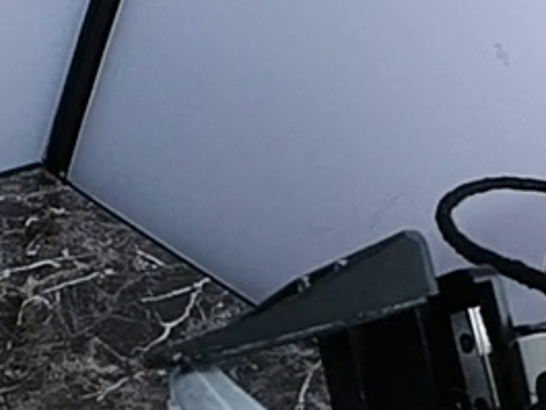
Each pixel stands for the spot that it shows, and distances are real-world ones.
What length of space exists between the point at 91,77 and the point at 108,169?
5.43 inches

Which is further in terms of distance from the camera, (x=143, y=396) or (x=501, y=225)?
(x=501, y=225)

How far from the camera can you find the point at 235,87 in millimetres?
892

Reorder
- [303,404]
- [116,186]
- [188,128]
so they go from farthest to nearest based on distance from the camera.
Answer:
[116,186]
[188,128]
[303,404]

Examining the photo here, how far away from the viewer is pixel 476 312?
20.4 cm

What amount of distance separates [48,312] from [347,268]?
569 millimetres

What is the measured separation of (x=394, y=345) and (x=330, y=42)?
0.647 metres

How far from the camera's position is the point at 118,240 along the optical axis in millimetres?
866

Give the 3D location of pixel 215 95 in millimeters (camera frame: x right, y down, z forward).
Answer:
(-75, -141, 909)

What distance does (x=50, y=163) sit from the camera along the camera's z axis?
102.2 cm

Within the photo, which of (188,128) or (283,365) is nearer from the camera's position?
(283,365)

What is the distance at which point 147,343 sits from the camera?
2.353 ft

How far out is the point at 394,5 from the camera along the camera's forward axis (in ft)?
2.549

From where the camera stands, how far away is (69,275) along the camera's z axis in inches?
30.01

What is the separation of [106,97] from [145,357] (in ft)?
1.451

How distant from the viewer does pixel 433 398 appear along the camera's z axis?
204 mm

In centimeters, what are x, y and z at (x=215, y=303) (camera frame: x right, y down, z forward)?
(-6.8, 11.6, 82.5)

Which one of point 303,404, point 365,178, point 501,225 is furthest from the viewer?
point 365,178

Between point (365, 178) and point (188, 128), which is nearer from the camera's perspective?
point (365, 178)

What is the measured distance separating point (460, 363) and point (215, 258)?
2.549 feet

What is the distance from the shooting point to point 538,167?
2.440 ft

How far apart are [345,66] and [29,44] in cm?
40.4

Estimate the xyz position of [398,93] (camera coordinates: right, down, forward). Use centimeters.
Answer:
(14.4, -12.8, 79.8)
